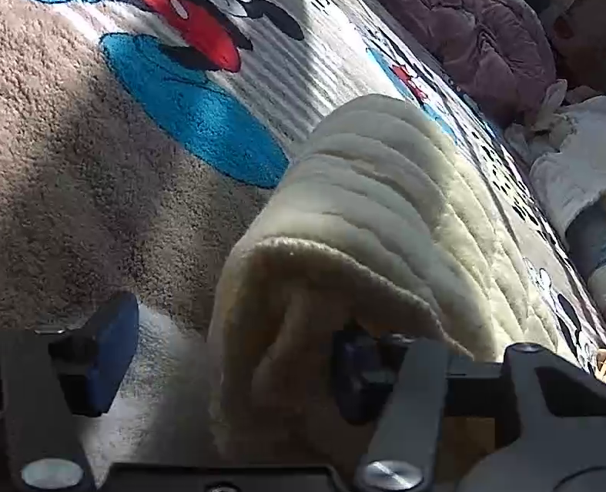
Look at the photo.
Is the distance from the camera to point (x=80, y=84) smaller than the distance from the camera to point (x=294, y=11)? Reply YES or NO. YES.
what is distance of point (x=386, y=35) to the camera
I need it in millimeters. 977 millimetres.
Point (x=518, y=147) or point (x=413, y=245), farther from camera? Point (x=518, y=147).
